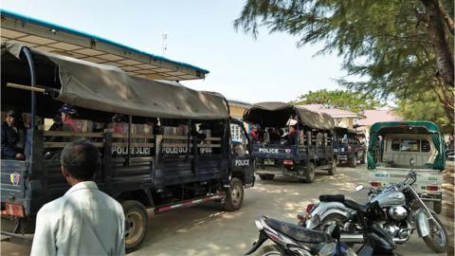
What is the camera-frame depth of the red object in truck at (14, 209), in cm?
477.9
